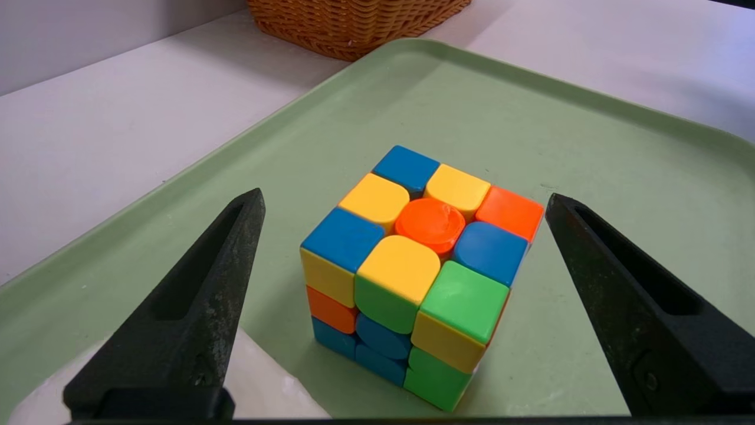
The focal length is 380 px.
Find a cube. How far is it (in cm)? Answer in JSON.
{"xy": [415, 274], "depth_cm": 9.8}
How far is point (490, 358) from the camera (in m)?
0.14
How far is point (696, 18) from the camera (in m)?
0.43
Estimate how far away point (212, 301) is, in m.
0.08
